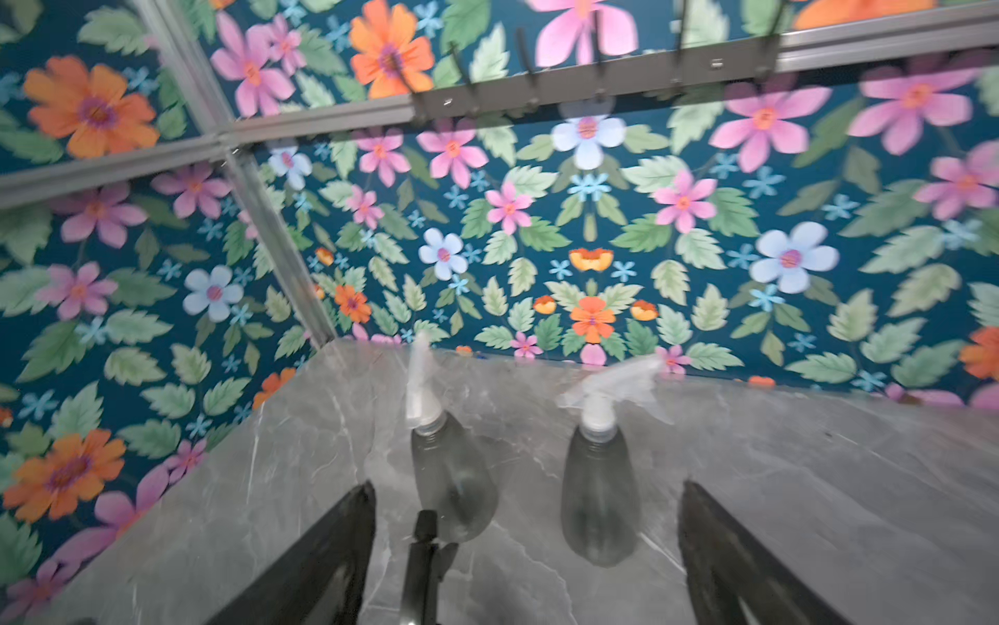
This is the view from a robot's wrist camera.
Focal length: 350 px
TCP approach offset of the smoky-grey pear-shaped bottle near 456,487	0.191m
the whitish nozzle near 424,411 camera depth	0.336m
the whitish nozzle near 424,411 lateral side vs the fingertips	left
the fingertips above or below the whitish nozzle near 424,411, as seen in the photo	below
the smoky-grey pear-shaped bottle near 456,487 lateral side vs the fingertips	left
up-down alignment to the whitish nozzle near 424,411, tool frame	0.147m down
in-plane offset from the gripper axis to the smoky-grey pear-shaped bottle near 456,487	0.066m left and 0.243m down
